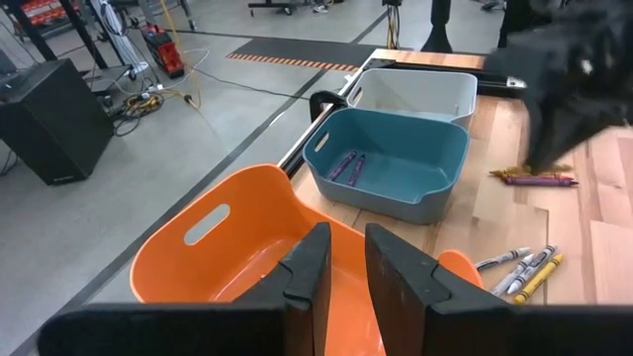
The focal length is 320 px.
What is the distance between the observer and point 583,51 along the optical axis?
221mm

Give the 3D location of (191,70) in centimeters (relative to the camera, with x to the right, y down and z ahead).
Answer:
(-125.3, -108.1, 312.3)

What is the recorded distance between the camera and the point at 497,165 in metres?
0.487

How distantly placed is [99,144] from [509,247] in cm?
255.9

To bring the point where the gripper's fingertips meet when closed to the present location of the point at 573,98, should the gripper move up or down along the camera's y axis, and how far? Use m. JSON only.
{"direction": "up", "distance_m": 0.088}

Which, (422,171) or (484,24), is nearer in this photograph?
(422,171)

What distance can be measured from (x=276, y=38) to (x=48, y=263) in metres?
2.874

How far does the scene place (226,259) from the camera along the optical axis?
38.4cm

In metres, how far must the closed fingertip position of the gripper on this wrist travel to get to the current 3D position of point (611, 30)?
0.267

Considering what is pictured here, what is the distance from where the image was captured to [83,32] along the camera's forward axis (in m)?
2.816

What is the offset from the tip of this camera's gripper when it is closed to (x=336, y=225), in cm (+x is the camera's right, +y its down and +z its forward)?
(0.9, 3.0, 24.2)

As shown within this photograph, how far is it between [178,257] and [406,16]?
3.756 metres

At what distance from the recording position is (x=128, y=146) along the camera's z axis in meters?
2.265

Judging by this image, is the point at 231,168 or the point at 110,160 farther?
the point at 110,160

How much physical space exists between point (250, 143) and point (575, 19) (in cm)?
196.8

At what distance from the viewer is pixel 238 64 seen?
10.140ft

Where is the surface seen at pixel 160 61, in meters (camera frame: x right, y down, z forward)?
(-1.487, -1.118, 2.982)

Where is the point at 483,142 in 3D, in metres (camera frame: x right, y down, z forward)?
(0.272, -0.063, 0.530)

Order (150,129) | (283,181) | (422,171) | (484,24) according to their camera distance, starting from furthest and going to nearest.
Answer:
(484,24)
(150,129)
(422,171)
(283,181)

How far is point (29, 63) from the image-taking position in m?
2.460

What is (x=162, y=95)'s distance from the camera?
2.795 metres

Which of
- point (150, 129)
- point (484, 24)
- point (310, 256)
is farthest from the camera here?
point (484, 24)

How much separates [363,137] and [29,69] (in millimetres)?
2412

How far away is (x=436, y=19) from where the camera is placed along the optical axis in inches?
99.76

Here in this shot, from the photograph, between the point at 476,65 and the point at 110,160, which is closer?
the point at 476,65

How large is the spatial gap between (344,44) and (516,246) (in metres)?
3.067

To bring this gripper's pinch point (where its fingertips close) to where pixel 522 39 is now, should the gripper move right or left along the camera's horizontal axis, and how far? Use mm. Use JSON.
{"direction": "right", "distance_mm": 154}
